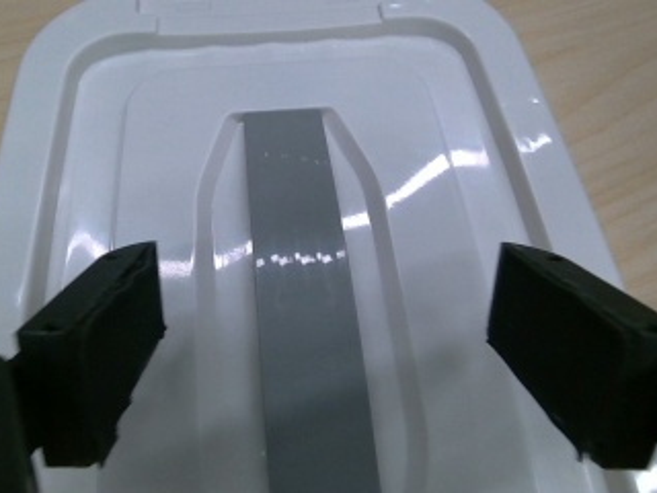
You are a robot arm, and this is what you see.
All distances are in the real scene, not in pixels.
distance the spot at [228, 325] and the spot at [485, 56]
No need to be exact. -> 5 inches
distance the spot at [56, 185] and the spot at [512, 231]
No need to be exact. -> 5 inches
distance the spot at [501, 97] and the spot at [95, 309]
No need to be exact. -> 6 inches
Depth to the spot at [501, 97], please. No need to be exact. -> 6 inches
Say which is more distant from the camera: the spot at [485, 56] or the spot at [56, 185]. -> The spot at [485, 56]
Can you tell how far the spot at [512, 231] is from the camera? No need to be exact. -> 5 inches
How far back from the lens is the spot at [228, 325]? No need to be exact. -> 5 inches
